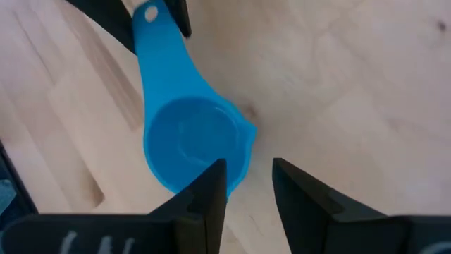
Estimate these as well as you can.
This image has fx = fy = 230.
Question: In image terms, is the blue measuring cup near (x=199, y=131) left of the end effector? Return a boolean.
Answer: true

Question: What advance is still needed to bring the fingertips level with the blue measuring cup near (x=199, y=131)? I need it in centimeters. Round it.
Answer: 6

